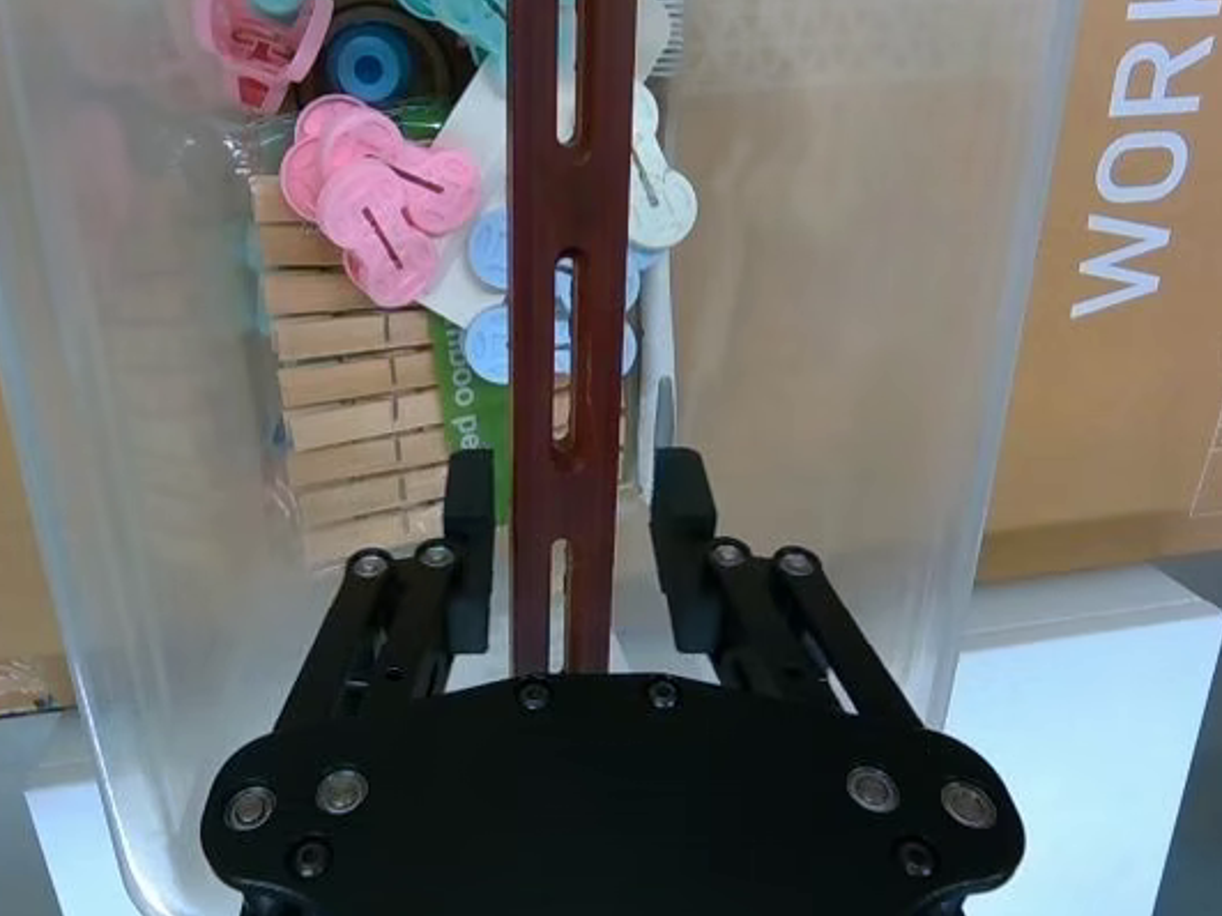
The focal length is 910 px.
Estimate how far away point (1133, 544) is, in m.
0.413
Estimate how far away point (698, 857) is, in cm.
10.0
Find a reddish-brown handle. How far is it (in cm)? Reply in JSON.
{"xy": [567, 189], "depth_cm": 14.6}
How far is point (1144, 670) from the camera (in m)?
0.396
